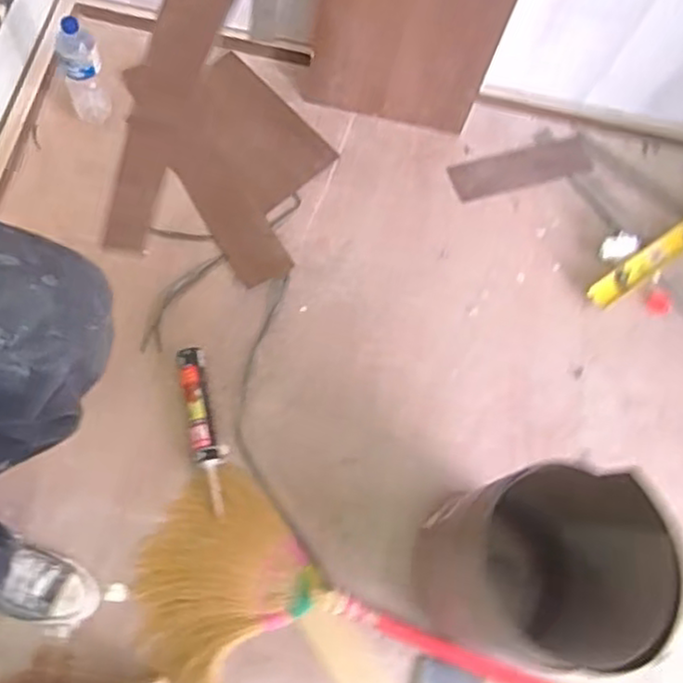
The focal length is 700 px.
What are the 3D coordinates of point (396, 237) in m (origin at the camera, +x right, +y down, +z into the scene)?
(0.112, -0.214, 1.429)

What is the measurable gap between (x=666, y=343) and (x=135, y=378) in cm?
100.8

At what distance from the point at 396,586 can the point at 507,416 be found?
1.210 feet

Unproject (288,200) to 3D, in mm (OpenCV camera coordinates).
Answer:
(-109, -286, 1406)

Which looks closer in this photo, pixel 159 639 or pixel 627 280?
pixel 159 639

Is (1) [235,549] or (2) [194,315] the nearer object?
(1) [235,549]

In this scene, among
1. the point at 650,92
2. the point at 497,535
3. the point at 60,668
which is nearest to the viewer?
the point at 60,668

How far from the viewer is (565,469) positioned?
945mm

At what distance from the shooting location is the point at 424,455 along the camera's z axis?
130.1 centimetres

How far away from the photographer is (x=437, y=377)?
134.3 centimetres

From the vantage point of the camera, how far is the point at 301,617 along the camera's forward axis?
3.843 ft

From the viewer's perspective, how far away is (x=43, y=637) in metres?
1.132

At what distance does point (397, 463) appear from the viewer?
50.72 inches

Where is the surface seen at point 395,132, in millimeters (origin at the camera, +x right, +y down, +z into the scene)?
(116, -449, 1483)

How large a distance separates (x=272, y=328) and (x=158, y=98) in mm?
567

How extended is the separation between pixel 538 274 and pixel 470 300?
0.155m

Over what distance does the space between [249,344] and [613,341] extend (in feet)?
2.306

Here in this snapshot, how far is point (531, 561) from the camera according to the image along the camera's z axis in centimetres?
119.0

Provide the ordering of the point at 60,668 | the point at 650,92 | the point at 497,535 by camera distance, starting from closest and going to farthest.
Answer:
the point at 60,668 → the point at 497,535 → the point at 650,92

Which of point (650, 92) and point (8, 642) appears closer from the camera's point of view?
point (8, 642)

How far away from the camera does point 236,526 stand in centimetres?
120.9

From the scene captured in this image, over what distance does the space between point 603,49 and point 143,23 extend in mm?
956

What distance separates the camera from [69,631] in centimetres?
113.4
